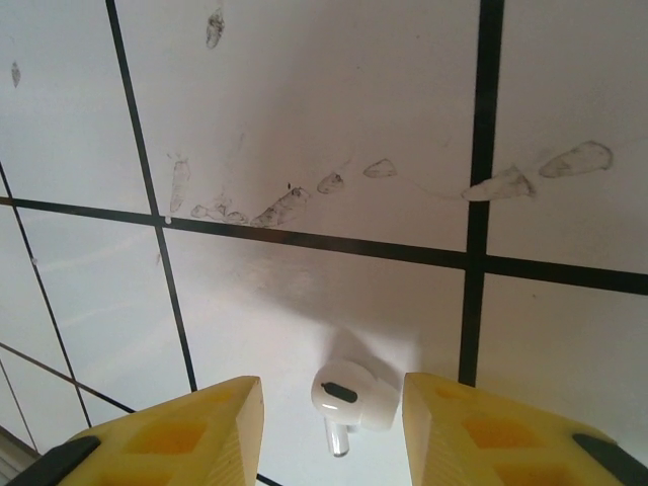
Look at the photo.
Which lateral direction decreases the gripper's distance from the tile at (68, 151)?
left
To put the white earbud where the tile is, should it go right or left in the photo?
left
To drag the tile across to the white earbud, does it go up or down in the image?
down
